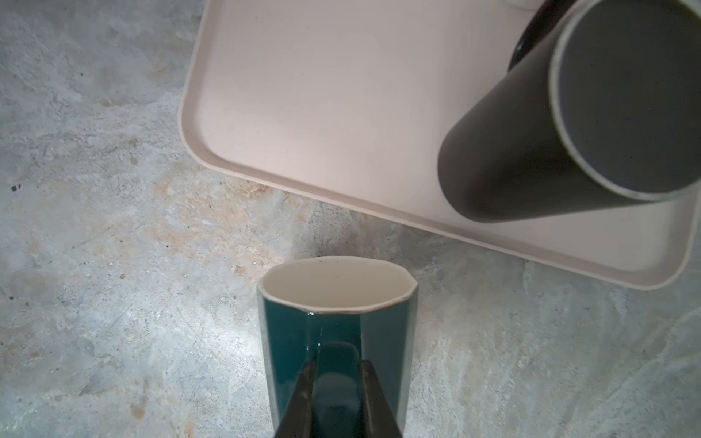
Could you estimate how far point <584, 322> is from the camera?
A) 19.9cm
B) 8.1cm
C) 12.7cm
A
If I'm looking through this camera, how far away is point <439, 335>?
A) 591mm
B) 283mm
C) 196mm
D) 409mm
C
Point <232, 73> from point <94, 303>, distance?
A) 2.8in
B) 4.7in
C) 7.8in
C
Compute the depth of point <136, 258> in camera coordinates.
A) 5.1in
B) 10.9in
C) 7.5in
C
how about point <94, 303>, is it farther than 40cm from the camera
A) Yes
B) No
B
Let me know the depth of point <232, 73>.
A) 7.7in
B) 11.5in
A
